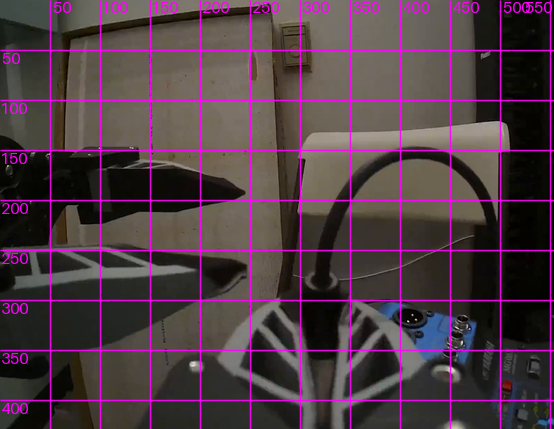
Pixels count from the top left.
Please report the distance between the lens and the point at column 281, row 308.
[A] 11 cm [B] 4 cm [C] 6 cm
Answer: A
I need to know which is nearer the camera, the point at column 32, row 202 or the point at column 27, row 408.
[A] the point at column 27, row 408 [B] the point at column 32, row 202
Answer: B
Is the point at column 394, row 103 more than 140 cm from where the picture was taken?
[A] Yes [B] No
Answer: B
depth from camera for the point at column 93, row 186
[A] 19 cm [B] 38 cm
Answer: A
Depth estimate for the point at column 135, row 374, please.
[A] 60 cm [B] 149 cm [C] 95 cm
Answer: C
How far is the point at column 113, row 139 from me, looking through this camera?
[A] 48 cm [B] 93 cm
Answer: B
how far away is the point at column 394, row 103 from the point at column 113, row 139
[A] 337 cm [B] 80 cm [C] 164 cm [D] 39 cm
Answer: B
